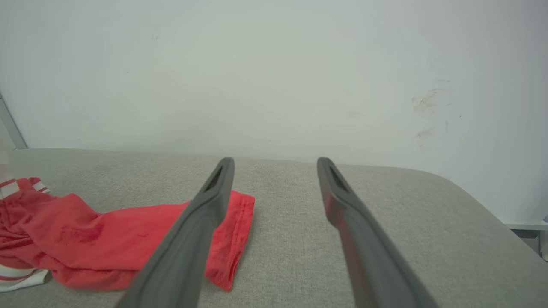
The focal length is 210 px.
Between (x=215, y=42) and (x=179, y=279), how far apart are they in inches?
22.92

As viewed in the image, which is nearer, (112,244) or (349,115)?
(112,244)

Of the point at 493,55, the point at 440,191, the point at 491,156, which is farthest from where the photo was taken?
the point at 491,156

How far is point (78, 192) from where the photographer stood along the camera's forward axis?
0.32 m

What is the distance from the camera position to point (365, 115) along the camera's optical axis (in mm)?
574

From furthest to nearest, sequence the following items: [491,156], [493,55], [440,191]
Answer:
1. [491,156]
2. [493,55]
3. [440,191]

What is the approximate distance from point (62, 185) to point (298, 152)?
53.4 cm

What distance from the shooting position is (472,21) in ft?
1.51

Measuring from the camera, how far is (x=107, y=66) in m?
0.58

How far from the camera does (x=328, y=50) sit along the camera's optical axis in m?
0.52

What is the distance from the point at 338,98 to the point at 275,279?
0.48 m

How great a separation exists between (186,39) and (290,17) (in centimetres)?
27.2

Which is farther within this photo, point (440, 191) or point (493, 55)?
point (493, 55)

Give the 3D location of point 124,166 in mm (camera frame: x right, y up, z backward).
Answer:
(-296, -29, -406)

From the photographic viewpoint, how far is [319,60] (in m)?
0.53

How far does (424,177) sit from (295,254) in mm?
346

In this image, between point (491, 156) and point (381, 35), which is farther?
point (491, 156)

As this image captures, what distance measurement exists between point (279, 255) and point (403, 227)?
0.18 meters

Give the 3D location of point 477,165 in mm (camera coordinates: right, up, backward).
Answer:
(618, -43, -604)

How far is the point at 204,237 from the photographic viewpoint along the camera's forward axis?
0.07m

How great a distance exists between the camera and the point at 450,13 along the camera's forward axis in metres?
0.46

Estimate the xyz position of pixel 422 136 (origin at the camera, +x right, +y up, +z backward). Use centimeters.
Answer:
(42.7, 4.5, -58.4)

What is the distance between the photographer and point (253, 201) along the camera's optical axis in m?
0.27
